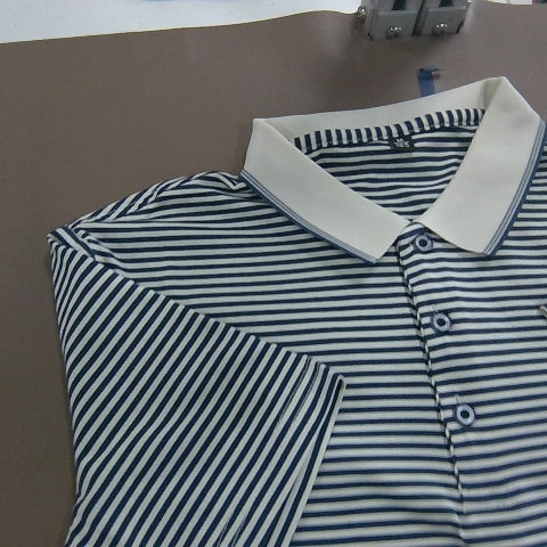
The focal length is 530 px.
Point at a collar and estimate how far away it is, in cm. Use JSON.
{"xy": [472, 213], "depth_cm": 32.1}
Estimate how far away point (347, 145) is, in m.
0.335
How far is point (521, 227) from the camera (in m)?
0.321
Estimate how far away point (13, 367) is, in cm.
28.7
